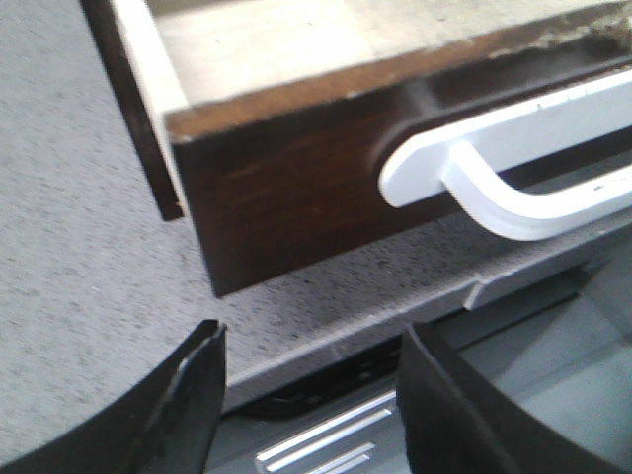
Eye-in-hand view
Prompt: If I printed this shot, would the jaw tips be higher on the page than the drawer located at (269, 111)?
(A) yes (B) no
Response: B

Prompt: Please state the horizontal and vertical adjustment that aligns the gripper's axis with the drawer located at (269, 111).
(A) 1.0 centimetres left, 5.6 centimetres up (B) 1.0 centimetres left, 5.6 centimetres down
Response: A

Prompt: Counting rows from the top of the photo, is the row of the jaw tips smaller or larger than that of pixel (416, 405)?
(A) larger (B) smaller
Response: B

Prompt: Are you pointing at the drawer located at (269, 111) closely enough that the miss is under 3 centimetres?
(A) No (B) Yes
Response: A

